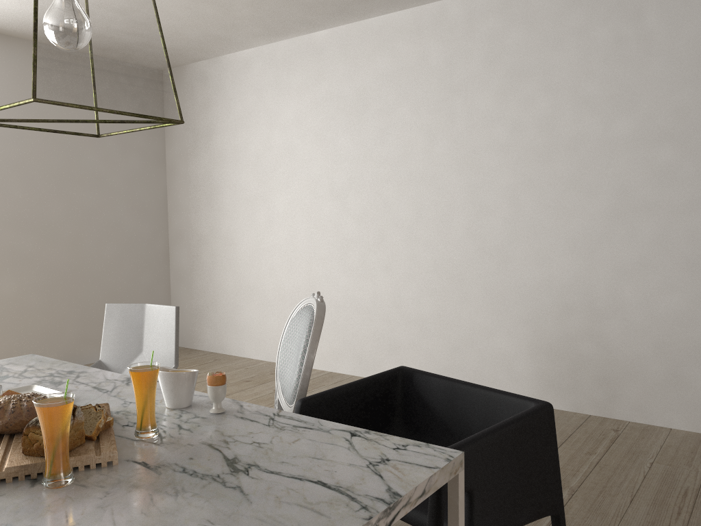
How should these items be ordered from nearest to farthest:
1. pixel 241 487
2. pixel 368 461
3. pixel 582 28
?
1. pixel 241 487
2. pixel 368 461
3. pixel 582 28

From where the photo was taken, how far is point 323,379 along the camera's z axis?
4.12 m

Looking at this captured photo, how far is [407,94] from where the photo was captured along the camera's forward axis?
381 cm

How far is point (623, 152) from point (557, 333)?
3.35ft

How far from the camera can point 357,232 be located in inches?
162

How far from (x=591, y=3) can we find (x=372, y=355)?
2443mm

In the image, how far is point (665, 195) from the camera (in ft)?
9.84

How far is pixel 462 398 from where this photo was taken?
1756mm

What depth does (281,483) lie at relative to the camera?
112 centimetres

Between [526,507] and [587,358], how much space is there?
1960 millimetres

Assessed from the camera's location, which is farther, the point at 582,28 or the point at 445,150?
the point at 445,150

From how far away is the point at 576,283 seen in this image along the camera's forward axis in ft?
10.8

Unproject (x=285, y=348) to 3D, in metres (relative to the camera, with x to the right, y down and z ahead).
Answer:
(-0.22, 0.29, 2.07)

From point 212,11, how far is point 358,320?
7.16ft

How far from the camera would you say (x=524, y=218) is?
342 centimetres

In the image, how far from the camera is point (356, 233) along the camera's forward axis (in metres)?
4.11

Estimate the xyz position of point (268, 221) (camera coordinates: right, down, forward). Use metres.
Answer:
(-0.62, -0.31, 4.58)

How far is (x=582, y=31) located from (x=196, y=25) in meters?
2.41

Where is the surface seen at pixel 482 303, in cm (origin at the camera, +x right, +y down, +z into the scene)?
(79, 24, 360)

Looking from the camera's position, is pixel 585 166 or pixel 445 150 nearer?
pixel 585 166

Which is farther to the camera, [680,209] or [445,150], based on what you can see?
[445,150]

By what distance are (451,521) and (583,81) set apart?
2.64 meters

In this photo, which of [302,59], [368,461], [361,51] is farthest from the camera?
[302,59]
